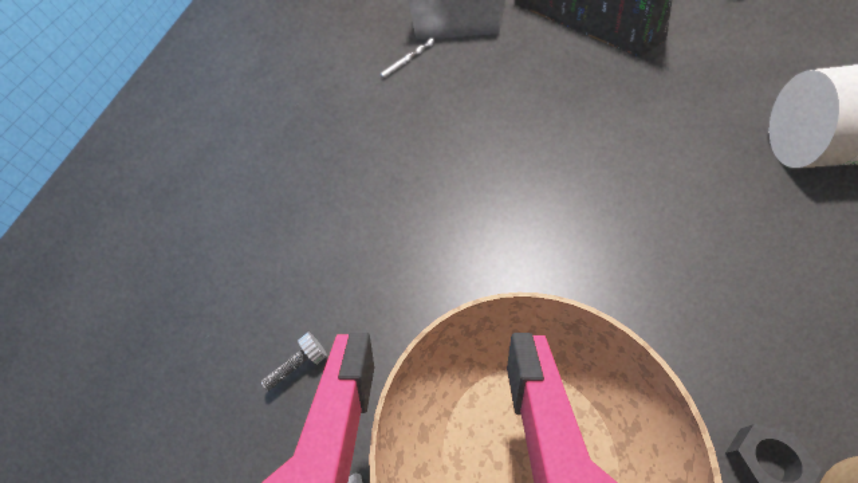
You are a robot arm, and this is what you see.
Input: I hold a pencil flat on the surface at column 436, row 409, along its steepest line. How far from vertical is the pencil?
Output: 39 deg
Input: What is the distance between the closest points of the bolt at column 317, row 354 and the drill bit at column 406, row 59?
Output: 21 cm
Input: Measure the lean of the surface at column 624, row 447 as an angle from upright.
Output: 42 deg
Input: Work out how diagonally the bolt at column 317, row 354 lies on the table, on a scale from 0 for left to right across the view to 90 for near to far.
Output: 39 deg
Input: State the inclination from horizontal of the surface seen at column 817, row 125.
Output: 90 deg
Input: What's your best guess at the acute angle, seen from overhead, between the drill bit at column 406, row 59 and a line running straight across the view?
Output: 42 deg
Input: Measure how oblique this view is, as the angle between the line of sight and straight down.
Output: 36 deg
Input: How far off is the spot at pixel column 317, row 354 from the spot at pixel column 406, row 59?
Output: 24 cm
